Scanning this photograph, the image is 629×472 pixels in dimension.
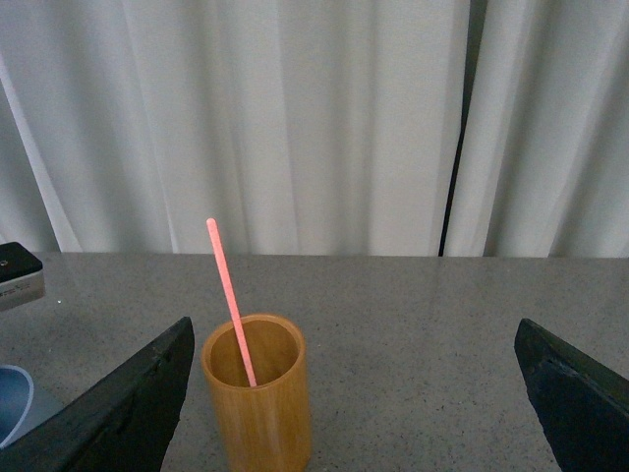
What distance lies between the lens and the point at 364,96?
0.543 meters

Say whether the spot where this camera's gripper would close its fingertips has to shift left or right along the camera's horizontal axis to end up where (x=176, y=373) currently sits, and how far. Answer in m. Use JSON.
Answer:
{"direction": "left", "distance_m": 0.039}

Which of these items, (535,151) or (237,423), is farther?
(535,151)

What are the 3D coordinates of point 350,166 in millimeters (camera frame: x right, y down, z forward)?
(55, -115, 607)

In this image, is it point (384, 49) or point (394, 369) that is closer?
point (394, 369)

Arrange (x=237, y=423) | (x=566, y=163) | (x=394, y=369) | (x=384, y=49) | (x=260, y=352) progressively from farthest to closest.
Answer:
1. (x=566, y=163)
2. (x=384, y=49)
3. (x=394, y=369)
4. (x=260, y=352)
5. (x=237, y=423)

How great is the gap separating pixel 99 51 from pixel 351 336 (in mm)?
522

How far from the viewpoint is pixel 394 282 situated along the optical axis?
58.6 centimetres

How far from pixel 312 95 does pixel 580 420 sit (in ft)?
1.681

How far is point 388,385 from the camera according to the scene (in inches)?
16.58

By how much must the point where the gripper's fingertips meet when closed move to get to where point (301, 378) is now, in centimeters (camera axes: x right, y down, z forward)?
(-1.8, 7.9, 19.0)

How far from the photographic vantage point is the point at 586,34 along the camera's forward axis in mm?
473

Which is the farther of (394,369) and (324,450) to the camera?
(394,369)

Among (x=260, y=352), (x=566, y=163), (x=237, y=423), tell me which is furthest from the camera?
(x=566, y=163)

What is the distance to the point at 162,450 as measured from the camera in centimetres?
8.5

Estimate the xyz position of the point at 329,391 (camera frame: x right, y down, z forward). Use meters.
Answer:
(0.016, 0.161, 0.416)

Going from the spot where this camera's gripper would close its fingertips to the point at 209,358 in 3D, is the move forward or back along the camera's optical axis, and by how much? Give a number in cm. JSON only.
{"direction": "forward", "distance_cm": 19.8}

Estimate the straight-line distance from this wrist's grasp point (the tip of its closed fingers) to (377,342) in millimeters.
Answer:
398

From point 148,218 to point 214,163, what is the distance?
7.03 inches

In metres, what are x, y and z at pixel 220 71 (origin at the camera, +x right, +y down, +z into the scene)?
(-0.133, -0.240, 0.550)

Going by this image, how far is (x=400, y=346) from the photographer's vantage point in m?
0.471

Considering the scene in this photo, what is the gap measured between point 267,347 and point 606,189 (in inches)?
22.57

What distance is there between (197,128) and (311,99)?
0.562 ft

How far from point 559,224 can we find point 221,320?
1.783ft

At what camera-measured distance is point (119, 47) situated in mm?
535

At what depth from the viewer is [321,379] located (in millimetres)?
432

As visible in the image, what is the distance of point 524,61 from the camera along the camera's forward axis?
19.46 inches
